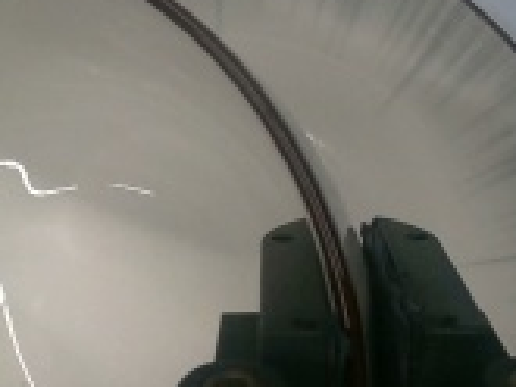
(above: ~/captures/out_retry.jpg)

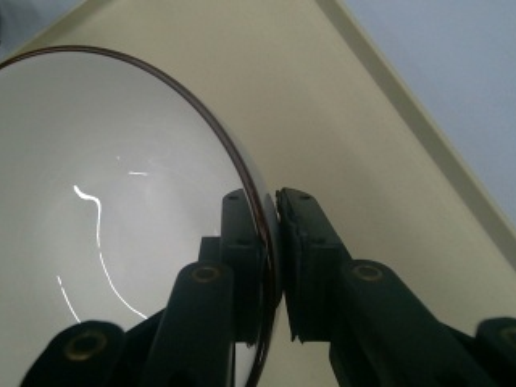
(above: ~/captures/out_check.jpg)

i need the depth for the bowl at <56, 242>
146 millimeters
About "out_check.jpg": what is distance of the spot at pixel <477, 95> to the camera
213 millimeters
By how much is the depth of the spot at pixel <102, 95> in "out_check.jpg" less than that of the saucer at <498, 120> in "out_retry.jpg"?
59 millimeters
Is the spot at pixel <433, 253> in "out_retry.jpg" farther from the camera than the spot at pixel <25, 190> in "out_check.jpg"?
Nope
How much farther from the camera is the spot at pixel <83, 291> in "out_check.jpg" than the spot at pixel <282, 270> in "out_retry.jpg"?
59 millimeters
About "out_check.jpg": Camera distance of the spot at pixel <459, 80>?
216 millimeters
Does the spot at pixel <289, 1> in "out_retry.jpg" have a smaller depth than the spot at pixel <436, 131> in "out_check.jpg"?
Yep
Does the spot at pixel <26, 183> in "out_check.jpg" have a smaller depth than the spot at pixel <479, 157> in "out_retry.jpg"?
Yep
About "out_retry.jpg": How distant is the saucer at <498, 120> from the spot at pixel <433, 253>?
77 millimeters
